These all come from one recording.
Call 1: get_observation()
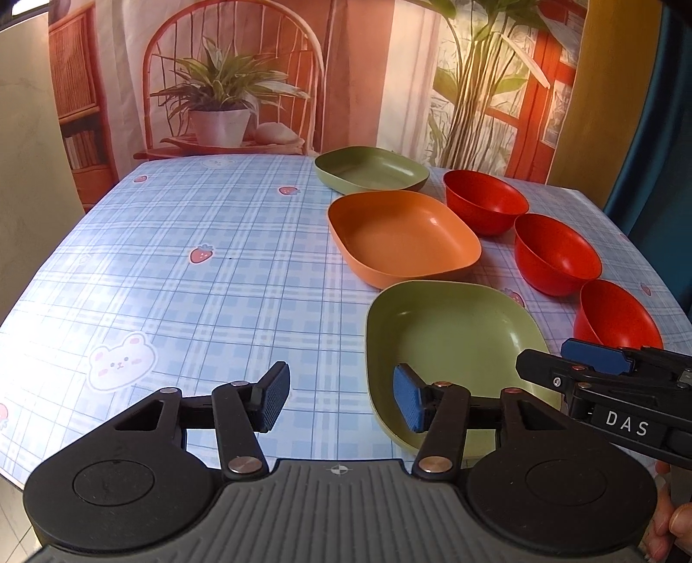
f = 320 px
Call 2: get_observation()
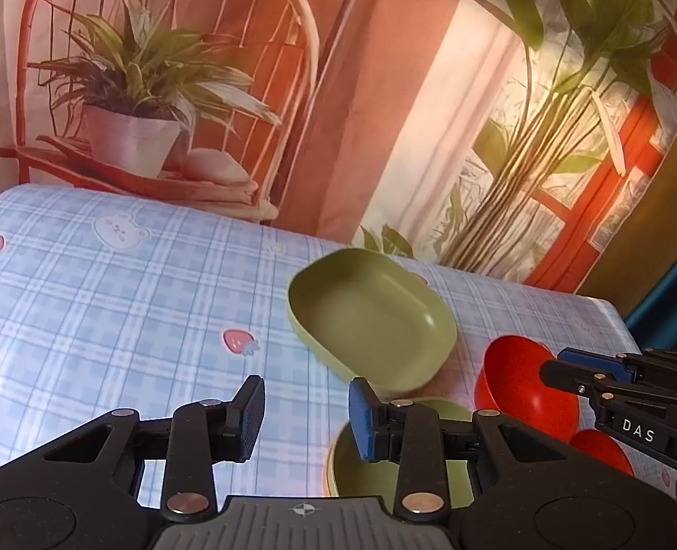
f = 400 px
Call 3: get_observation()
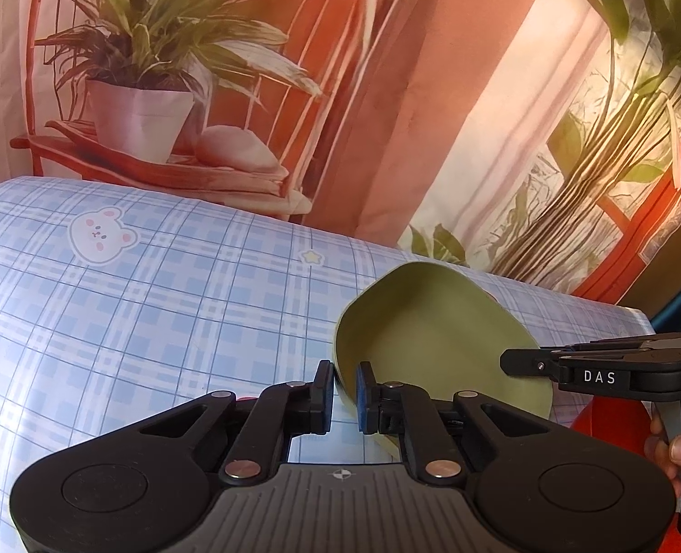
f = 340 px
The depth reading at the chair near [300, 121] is 303 millimeters.
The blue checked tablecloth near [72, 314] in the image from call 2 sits 269 millimeters from the camera.
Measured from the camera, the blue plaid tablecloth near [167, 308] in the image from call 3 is 185 millimeters away.
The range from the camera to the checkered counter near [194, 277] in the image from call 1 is 288 millimeters.
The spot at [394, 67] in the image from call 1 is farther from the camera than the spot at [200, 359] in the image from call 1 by 264 millimeters.
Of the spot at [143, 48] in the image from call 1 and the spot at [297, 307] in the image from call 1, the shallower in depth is the spot at [297, 307] in the image from call 1.
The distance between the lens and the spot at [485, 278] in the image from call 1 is 317 millimeters.
